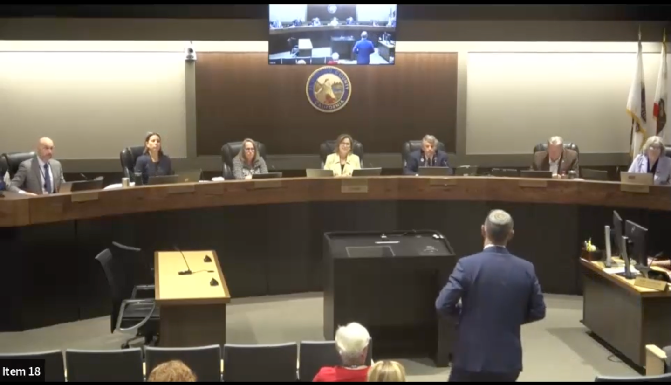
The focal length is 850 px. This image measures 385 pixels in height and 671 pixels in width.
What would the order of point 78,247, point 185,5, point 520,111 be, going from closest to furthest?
1. point 78,247
2. point 185,5
3. point 520,111

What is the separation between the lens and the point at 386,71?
1100 cm

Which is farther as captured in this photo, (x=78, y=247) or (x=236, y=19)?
(x=236, y=19)

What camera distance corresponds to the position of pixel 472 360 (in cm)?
433

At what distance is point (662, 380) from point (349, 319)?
9.08ft

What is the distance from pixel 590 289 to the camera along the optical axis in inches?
279

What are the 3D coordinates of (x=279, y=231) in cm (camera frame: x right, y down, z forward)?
(-54, 38, 815)

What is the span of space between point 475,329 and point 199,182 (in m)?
4.12

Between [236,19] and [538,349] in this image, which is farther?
[236,19]

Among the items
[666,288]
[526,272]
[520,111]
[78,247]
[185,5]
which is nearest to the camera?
[526,272]

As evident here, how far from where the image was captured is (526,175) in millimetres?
8211

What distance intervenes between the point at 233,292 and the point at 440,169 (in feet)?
7.60

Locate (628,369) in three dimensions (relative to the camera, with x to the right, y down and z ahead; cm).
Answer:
(218, 132, 638)

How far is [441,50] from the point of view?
432 inches

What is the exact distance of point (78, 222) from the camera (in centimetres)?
734

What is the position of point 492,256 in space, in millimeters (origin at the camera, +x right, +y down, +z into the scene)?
(801, 325, 4367)

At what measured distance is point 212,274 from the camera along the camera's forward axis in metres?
6.13

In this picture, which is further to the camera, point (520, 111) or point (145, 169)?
point (520, 111)

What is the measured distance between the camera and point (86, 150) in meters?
10.6

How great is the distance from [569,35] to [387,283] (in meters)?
5.39

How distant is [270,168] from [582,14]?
13.6ft

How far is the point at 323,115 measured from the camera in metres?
10.9

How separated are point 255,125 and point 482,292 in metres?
6.86
